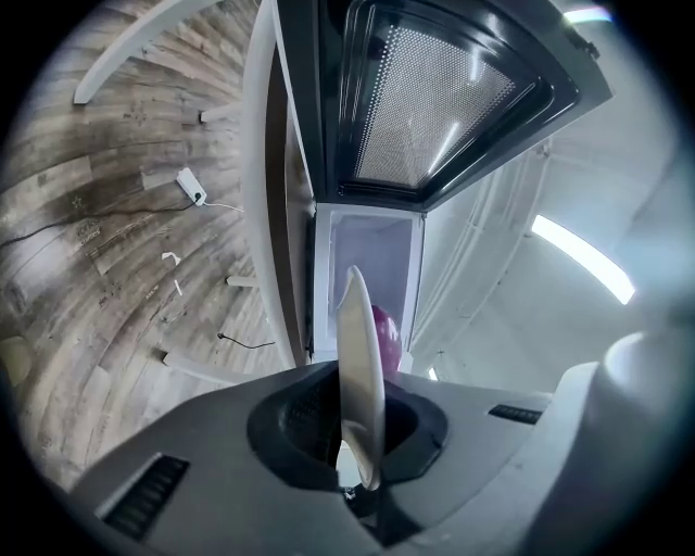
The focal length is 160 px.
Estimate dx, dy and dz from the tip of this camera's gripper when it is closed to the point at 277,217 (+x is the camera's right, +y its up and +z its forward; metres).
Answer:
(-0.095, 0.125, 0.077)

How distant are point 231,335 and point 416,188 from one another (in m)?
1.508

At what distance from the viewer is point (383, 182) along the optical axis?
24.8 centimetres

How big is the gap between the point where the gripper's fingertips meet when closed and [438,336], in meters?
3.998

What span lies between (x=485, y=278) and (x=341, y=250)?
2.883 meters

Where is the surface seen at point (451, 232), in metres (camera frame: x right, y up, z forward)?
(1.727, 0.720, 2.442)

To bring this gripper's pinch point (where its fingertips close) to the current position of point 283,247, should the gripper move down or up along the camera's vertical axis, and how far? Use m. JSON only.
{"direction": "up", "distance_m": 0.092}

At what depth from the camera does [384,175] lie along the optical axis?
0.228 m

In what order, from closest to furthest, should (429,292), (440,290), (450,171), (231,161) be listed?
(450,171), (231,161), (440,290), (429,292)

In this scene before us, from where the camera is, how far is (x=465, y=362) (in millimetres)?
2823

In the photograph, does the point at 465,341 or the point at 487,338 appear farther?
the point at 465,341

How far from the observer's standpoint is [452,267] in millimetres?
2477

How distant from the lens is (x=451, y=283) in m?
2.513

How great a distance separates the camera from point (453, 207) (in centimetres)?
220.4

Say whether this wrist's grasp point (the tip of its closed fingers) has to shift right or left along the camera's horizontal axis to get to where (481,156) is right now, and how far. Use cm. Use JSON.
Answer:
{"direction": "right", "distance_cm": 14.6}

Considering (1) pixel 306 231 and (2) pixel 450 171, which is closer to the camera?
(2) pixel 450 171

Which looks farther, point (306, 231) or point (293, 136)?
point (306, 231)

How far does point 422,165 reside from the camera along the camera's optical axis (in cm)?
19.0

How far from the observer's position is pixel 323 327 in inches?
13.75

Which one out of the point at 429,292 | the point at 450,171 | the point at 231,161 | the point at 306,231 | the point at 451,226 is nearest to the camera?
the point at 450,171

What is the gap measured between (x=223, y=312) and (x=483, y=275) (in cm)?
346.8

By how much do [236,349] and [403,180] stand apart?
1595 millimetres

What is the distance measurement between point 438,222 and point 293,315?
107.64 inches

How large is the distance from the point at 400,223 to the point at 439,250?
2698 millimetres

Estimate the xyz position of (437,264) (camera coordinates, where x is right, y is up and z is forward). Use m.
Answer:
(1.638, 0.209, 2.802)

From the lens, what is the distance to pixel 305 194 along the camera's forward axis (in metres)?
0.260

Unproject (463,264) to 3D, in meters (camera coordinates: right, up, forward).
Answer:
(1.800, 0.178, 2.260)
